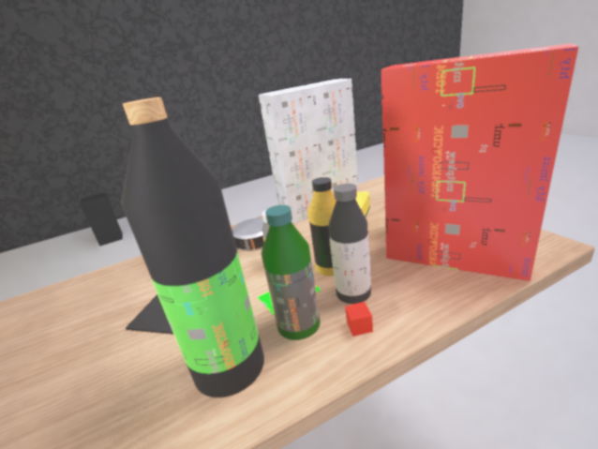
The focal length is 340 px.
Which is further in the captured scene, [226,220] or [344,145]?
[344,145]

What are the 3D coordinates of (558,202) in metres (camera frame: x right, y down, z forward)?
(1.595, -0.133, 2.062)

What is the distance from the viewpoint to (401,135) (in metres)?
0.466

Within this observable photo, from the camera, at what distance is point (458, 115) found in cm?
42.2

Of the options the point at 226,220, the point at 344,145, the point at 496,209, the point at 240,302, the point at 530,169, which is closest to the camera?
the point at 226,220

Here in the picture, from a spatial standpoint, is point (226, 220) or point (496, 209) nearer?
point (226, 220)

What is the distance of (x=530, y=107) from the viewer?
0.383 meters

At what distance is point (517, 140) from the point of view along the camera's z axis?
403 mm

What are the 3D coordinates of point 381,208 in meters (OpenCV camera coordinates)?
(0.186, -0.036, 0.749)

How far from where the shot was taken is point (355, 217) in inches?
16.89

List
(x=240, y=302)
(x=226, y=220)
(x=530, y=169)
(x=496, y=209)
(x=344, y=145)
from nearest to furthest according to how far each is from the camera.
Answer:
(x=226, y=220), (x=240, y=302), (x=530, y=169), (x=496, y=209), (x=344, y=145)

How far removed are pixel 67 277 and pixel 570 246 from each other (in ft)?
7.996

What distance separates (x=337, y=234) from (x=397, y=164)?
0.479ft

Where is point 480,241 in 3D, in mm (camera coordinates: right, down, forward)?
(260, 24, 480)

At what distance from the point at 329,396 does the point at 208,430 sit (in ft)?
0.421

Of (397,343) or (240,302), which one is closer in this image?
(240,302)

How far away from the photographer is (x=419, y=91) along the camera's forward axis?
43.1cm

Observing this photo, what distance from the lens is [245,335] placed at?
1.183 feet

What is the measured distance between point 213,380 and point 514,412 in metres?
1.031

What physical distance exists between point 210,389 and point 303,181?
0.455 meters

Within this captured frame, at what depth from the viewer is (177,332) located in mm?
340

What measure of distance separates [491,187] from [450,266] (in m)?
0.141

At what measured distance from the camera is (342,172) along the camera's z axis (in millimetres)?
764
